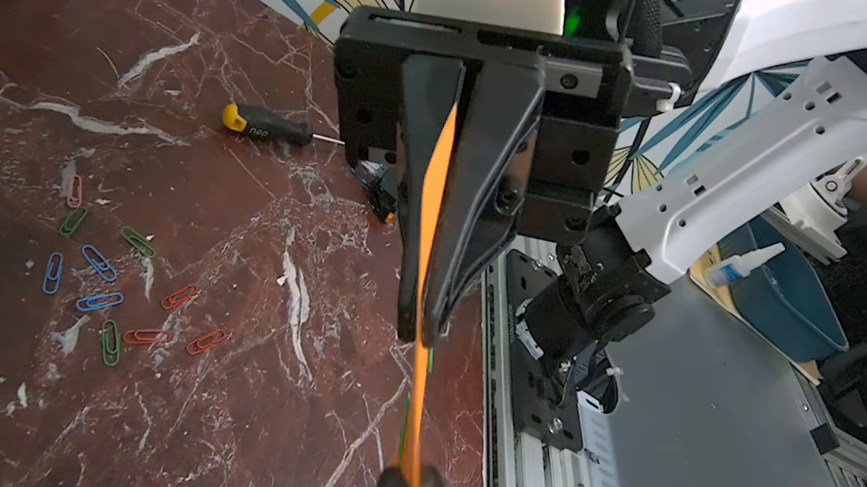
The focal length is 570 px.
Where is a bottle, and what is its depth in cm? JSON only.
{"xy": [721, 275], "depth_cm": 86.7}
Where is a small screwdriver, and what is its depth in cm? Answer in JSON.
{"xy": [248, 120], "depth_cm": 51.4}
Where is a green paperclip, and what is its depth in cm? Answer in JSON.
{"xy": [107, 331], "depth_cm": 35.1}
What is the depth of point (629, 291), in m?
0.46
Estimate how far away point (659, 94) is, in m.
0.28
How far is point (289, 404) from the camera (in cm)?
38.6
